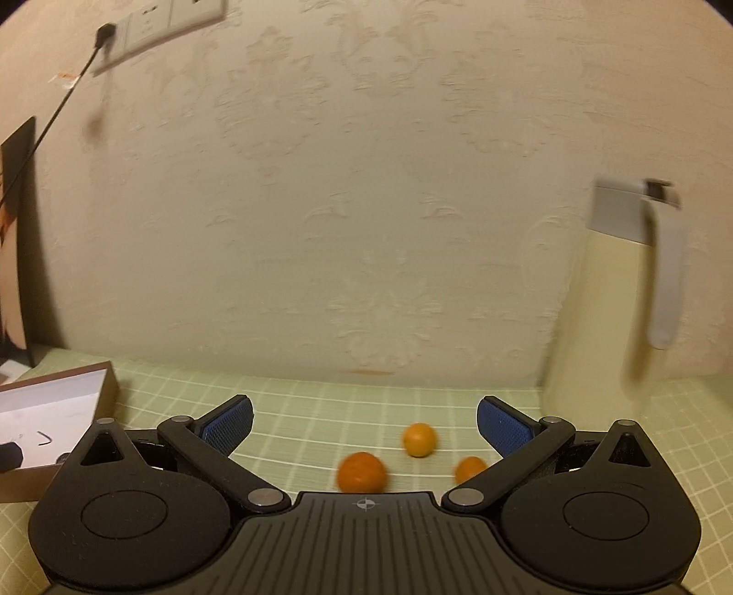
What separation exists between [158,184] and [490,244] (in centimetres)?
43.2

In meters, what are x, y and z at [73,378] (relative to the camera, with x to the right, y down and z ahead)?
(-0.420, 0.089, 0.353)

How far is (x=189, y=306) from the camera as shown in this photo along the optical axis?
44.1cm

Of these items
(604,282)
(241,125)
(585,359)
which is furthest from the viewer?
(241,125)

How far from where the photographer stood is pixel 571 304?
300 mm

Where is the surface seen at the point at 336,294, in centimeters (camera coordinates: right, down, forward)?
(-3.5, -2.6, 41.0)

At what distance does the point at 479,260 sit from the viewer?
37.3cm

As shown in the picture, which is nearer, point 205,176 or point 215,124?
point 215,124

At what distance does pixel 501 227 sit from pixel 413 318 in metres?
0.149

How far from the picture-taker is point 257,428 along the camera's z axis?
0.346m

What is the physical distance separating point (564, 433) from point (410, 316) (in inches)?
13.09

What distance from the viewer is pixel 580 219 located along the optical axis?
335mm

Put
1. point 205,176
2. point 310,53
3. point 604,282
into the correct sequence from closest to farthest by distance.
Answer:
point 604,282 → point 310,53 → point 205,176

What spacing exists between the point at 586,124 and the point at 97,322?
798 millimetres

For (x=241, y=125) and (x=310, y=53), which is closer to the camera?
(x=310, y=53)

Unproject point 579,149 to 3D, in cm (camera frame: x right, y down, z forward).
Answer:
(24.7, -19.3, 30.4)

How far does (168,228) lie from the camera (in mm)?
401

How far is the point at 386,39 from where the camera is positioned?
0.285 metres

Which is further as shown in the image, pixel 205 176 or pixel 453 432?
pixel 205 176

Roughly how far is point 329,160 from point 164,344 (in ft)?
1.216

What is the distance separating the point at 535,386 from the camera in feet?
1.381

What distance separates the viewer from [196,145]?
0.354 m

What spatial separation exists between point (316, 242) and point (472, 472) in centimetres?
29.2
